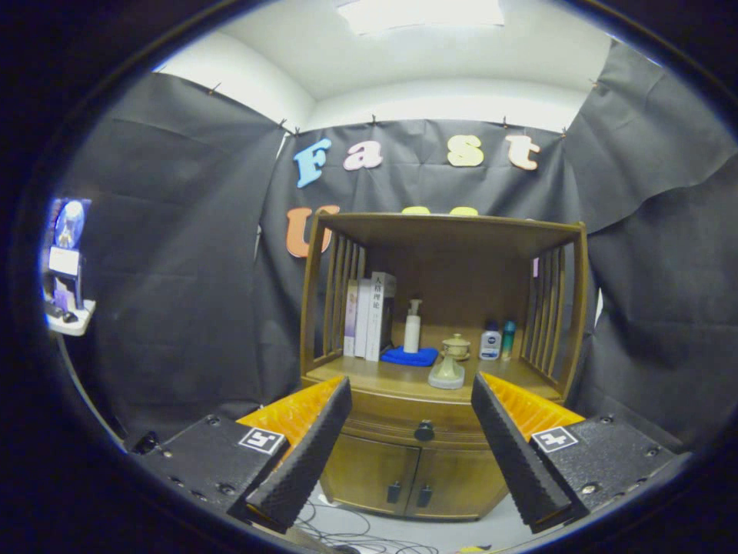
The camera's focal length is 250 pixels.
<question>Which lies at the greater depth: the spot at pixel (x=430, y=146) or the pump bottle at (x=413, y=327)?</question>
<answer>the spot at pixel (x=430, y=146)</answer>
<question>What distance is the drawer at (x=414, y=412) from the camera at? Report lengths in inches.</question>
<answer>about 15.3 in</answer>
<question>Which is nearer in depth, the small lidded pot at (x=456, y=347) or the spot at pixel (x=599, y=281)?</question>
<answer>the small lidded pot at (x=456, y=347)</answer>
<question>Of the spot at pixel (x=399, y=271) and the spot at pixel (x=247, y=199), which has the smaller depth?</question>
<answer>the spot at pixel (x=399, y=271)</answer>
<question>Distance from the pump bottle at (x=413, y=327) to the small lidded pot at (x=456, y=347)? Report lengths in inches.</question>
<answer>about 5.7 in</answer>
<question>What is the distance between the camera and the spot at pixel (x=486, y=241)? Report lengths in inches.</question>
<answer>about 21.6 in</answer>
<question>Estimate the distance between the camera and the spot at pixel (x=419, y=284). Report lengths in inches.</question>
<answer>about 30.2 in</answer>
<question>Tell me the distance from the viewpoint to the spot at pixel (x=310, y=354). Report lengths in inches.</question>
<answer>about 19.5 in</answer>
